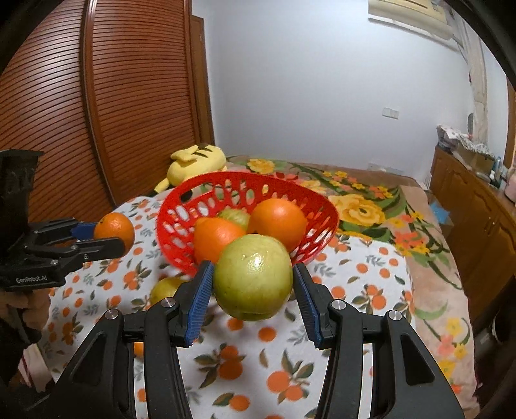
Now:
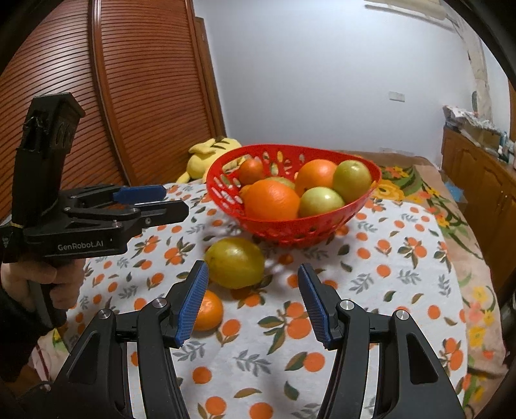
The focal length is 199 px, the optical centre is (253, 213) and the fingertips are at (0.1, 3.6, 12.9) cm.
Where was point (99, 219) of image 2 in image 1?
[45, 257]
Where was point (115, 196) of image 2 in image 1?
[72, 232]
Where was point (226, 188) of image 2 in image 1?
[180, 220]
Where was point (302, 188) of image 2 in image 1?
[253, 229]
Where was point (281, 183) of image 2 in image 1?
[233, 222]
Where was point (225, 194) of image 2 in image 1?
[178, 227]
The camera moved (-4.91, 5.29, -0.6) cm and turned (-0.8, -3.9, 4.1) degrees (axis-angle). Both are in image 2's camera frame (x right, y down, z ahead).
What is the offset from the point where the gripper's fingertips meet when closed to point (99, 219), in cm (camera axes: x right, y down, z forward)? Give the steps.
Match in image 1: (45, 257)
Lens distortion: too large to triangulate
Estimated depth ≈ 11.0 cm
Right of the camera ≈ -10.9 cm
Down from the camera ≈ 0.4 cm
Offset = (right, down, depth) - fingertips = (-10.9, 0.4, 11.0) - (0.1, 3.6, 12.9) = (-11.0, -3.2, -1.9) cm
Would closing now pinch that exact spot? no
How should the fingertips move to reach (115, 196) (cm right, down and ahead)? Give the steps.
Match in image 1: (72, 232)
Lens distortion: too large to triangulate
Estimated depth ≈ 17.2 cm
Right of the camera ≈ -14.4 cm
Down from the camera ≈ -1.8 cm
Offset = (right, down, depth) - fingertips = (-14.4, -1.8, 17.2) - (0.1, 3.6, 12.9) = (-14.5, -5.4, 4.3) cm
Would closing now pinch that exact spot? no
